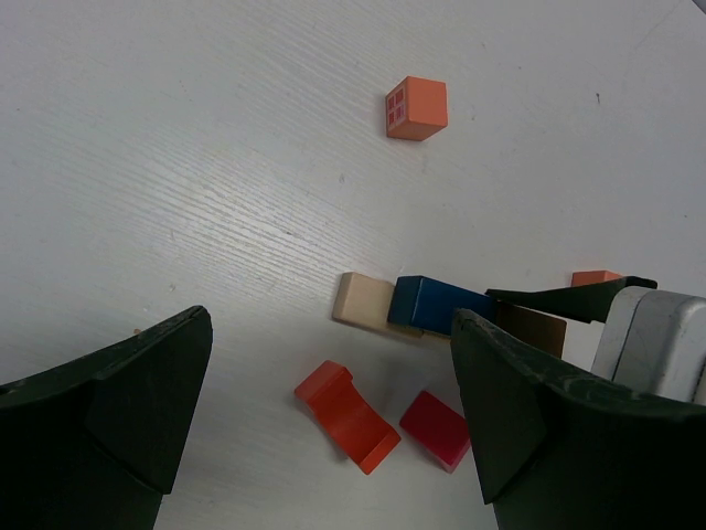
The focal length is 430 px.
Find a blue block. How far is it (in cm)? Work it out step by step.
Location: (425, 303)
Opposite edges: (438, 332), (449, 283)
Span in the image = sqrt((449 - 438)**2 + (332 - 283)**2) = 50 px
True span ~ 2.9 cm
Distance from the camera = focal length * true span / span in the image = 430 * 2.9 / 50 = 24.9 cm
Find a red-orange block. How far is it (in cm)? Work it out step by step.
Location: (415, 107)
Opposite edges: (416, 77), (416, 139)
Span in the image = 139 - 77 = 62 px
True span ~ 4.0 cm
Distance from the camera = focal length * true span / span in the image = 430 * 4.0 / 62 = 27.7 cm
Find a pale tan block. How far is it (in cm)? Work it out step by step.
Location: (364, 297)
Opposite edges: (374, 330), (388, 282)
Span in the image = sqrt((388 - 374)**2 + (330 - 282)**2) = 50 px
True span ~ 3.1 cm
Distance from the camera = focal length * true span / span in the image = 430 * 3.1 / 50 = 26.7 cm
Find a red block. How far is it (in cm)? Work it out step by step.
Location: (430, 422)
Opposite edges: (423, 445), (455, 413)
Span in the image = sqrt((455 - 423)**2 + (445 - 413)**2) = 45 px
True span ~ 3.0 cm
Distance from the camera = focal length * true span / span in the image = 430 * 3.0 / 45 = 28.7 cm
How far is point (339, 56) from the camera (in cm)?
28.8
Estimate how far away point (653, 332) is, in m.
0.113
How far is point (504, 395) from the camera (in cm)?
9.8
